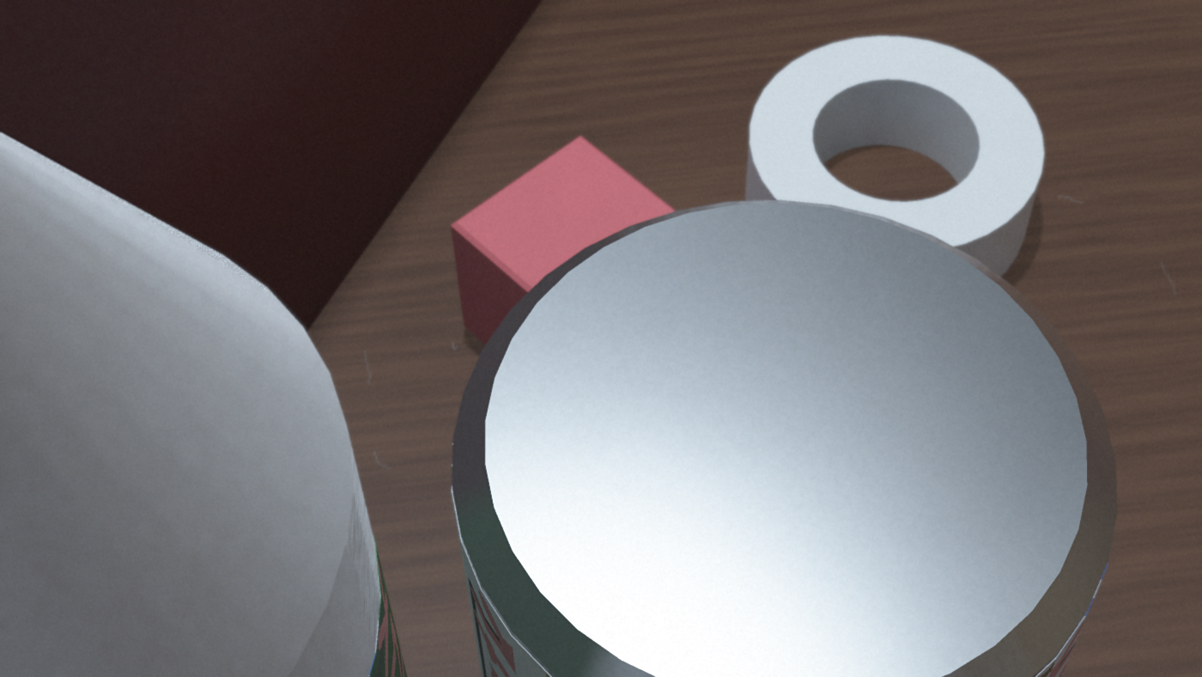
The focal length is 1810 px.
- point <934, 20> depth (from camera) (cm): 39.4
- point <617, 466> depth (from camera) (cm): 19.7
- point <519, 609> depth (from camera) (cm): 18.9
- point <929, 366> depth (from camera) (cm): 20.4
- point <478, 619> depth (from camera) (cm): 20.6
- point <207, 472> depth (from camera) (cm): 13.9
